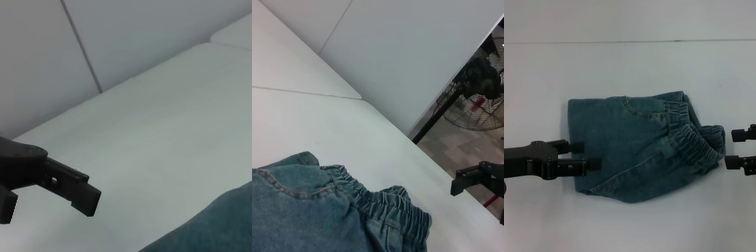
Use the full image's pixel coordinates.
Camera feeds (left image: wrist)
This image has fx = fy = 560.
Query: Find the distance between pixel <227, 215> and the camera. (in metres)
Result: Somewhere near 0.472 metres.
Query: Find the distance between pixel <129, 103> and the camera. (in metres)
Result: Somewhere near 0.842 metres.
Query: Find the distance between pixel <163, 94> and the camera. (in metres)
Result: Somewhere near 0.824 metres.
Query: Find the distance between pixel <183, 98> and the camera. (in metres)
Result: Somewhere near 0.781 metres.
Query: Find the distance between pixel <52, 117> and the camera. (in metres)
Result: Somewhere near 0.920 metres.
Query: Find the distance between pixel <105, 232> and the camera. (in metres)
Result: Somewhere near 0.547 metres.
